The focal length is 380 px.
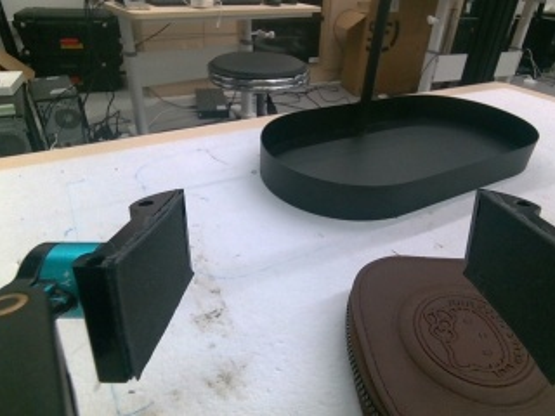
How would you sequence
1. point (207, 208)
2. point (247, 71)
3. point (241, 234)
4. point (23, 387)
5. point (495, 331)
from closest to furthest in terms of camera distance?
point (23, 387) < point (495, 331) < point (241, 234) < point (207, 208) < point (247, 71)

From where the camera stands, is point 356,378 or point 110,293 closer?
point 110,293

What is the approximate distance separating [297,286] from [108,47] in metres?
2.600

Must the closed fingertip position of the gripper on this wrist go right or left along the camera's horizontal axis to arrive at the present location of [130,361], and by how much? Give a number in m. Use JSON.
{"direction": "left", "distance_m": 0.044}

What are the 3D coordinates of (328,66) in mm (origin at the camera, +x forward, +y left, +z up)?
(2960, -407, 1119)

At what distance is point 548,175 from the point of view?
34.8cm

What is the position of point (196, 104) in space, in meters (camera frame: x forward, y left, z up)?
(2.226, 0.469, 0.604)

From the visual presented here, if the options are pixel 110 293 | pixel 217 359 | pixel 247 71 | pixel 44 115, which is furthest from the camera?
pixel 44 115

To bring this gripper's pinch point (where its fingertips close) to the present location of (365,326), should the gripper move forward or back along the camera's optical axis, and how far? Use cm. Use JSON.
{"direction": "forward", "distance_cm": 5.1}

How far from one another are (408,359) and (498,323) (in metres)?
0.048

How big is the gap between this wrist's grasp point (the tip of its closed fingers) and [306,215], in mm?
168

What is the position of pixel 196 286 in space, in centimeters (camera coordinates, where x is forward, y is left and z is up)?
(21.8, 4.6, -4.5)

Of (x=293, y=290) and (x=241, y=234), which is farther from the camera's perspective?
(x=241, y=234)

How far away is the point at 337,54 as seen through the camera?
2923 millimetres

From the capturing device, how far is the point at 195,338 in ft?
0.619

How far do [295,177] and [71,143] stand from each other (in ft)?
4.812

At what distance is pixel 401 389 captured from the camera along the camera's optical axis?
139 mm

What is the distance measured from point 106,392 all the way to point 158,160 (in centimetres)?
22.4

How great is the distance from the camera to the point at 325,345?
18.6cm

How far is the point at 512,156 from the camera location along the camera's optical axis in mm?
323

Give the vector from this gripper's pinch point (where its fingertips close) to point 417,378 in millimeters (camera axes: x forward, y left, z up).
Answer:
(29, -39, -58)

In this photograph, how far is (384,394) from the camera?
13.8 centimetres

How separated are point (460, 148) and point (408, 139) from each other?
0.055m

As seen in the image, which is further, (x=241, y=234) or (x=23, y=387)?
(x=241, y=234)

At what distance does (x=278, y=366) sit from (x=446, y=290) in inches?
3.52

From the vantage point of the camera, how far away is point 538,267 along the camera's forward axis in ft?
0.250

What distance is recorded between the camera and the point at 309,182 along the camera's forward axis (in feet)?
0.890
